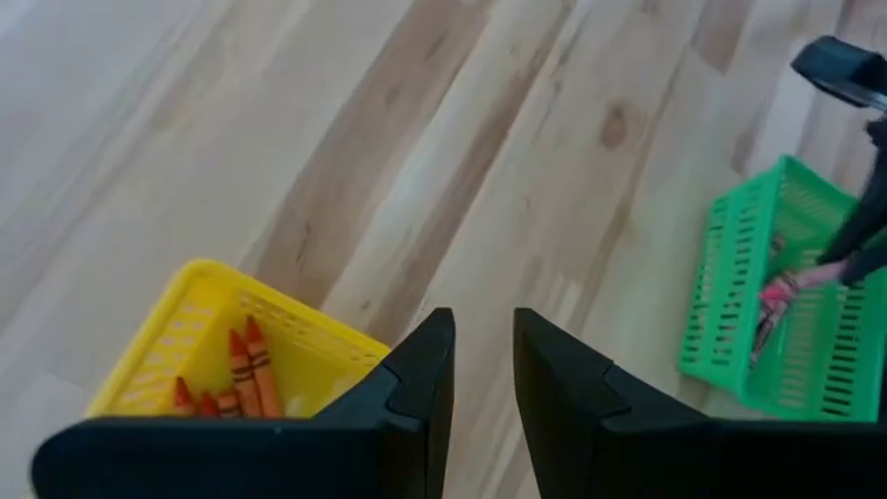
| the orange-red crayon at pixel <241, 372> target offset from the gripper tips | Left: 0.105 metres, down: 0.067 metres, forward: 0.079 metres. |
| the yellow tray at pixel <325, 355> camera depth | 0.220 metres. |
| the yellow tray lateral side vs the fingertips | Left. |
